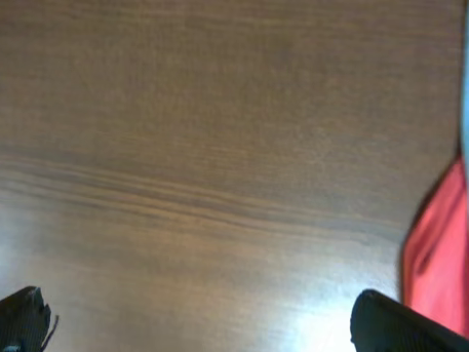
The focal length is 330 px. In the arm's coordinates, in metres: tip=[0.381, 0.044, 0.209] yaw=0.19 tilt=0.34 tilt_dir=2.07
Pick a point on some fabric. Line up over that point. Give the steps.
Fabric: pixel (438, 267)
Where the gripper would land: (225, 198)
Gap right in the image: about 0.178 m
Gap up in the image: about -0.050 m
Image right, in the arm's axes = (cos(yaw), sin(yaw)) = (cos(0.19), sin(0.19)) = (0.982, 0.189)
Image up, in the arm's axes = (-sin(yaw), cos(yaw)) = (-0.189, 0.982)
Move = gap right * image right + gap up * image up = 0.178 * (0.982, 0.189) + (-0.050) * (-0.189, 0.982) = (0.184, -0.015) m
New position = tip + move = (0.381, 0.044) + (0.184, -0.015) = (0.565, 0.029) m
Length of the move = sqrt(0.184^2 + (-0.015)^2) = 0.185 m
Lined up before moving (within 0.02 m)? 0.185 >= 0.02, so no
